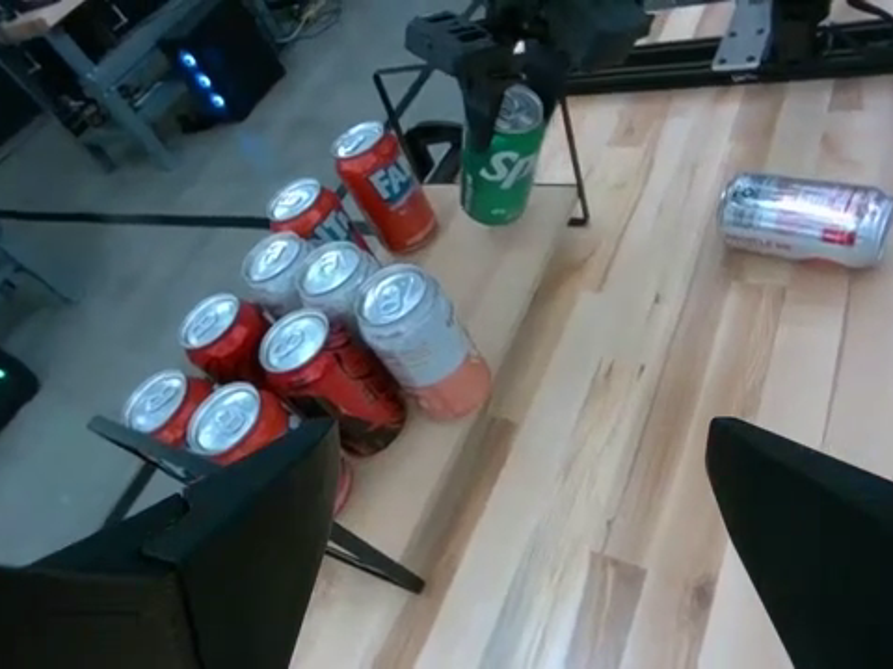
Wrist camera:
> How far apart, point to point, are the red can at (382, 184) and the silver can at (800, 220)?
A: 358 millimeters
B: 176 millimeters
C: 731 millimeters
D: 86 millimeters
A
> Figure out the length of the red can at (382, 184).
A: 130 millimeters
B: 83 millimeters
A
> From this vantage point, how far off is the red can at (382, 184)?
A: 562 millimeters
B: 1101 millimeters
A
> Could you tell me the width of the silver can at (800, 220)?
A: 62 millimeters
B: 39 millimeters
A
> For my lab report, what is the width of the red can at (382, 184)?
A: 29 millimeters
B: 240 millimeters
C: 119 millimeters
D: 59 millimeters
D
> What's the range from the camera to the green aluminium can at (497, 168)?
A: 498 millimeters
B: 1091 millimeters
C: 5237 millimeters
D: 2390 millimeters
A
